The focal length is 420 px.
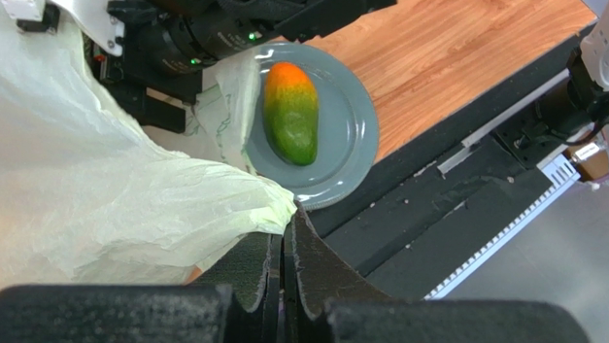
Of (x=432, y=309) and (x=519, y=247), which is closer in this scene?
(x=432, y=309)

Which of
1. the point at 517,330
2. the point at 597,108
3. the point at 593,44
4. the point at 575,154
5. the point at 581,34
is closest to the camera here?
the point at 517,330

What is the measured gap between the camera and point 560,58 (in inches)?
25.94

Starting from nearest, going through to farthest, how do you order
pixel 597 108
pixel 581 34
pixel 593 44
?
pixel 593 44 < pixel 597 108 < pixel 581 34

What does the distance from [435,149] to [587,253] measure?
225mm

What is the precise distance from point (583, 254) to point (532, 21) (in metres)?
0.37

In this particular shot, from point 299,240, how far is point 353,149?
0.41 m

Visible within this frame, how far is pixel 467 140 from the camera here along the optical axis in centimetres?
56.2

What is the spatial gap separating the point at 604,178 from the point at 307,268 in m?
0.64

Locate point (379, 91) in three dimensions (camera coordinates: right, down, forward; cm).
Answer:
(9.8, -10.6, 55.9)

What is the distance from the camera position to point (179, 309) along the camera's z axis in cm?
3.3

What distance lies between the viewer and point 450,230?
50.5 centimetres

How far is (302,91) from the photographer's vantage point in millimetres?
467

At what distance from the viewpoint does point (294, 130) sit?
17.95 inches

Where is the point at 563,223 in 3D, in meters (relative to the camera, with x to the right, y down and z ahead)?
(0.328, 0.066, 0.545)

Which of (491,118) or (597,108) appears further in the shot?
(491,118)

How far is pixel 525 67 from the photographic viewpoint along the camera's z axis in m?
0.64

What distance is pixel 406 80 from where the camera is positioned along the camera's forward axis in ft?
1.89

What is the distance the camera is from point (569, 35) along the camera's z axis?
0.68 metres

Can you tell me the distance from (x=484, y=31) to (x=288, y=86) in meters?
0.36

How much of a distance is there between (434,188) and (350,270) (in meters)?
0.46

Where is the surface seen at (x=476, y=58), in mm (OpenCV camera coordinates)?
(251, -165, 617)

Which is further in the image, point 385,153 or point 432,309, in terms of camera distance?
point 385,153
